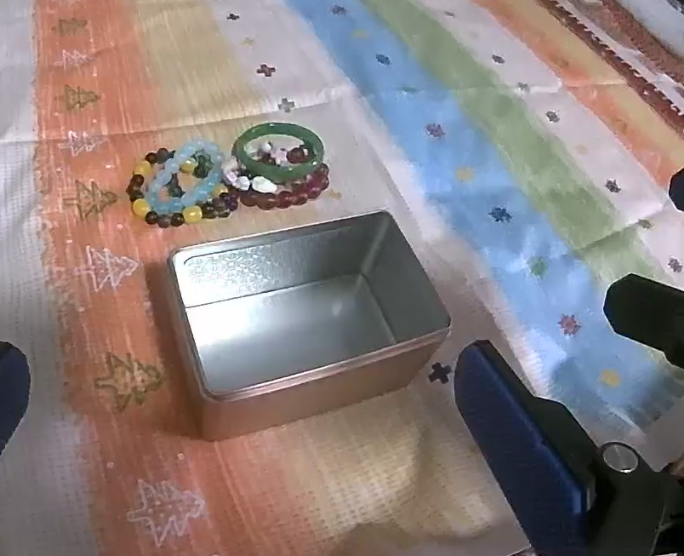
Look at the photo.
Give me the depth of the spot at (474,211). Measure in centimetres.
approximately 45.2 centimetres

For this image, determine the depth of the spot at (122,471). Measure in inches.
approximately 10.1 inches

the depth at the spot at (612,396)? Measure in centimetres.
approximately 35.9 centimetres

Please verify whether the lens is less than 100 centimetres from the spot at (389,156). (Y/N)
Y

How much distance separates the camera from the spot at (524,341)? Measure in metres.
approximately 0.371 metres

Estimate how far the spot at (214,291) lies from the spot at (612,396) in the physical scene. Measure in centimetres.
approximately 30.4 centimetres

